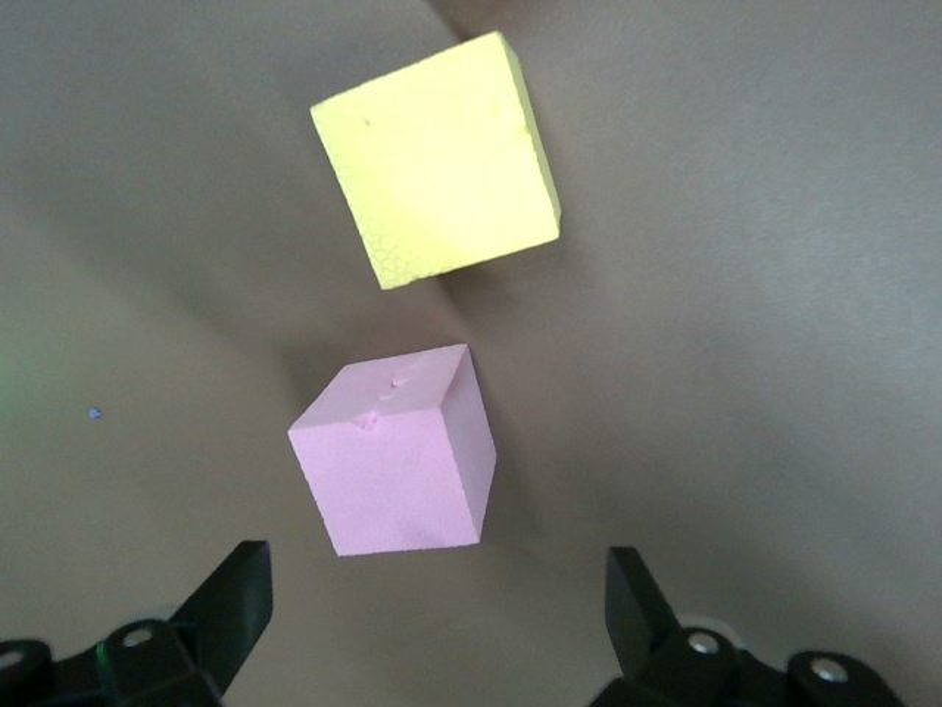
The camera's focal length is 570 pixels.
Q: What lateral offset separates the yellow block located at [433, 146] from the gripper's fingertips? (Unit: cm) Just the number. Positive means right.
A: -0.2
Q: If the end effector should aim straight at the pink block located at [393, 445], what in-plane move is needed? (Unit: cm) Just the number. Use signs: + is right and up.
A: -1.9, 2.8
Q: In the hand cam, gripper up or down to aim squarely at the yellow block located at [433, 146]?
A: up
Q: What's the approach distance from the fingertips to the yellow block located at [433, 146]? (Unit: cm) Just the number.
A: 1.1
Q: If the hand keeps moving straight where it points, how far until the fingertips are level with the pink block located at [393, 445]? (Unit: cm) Just the number.
A: 4.4
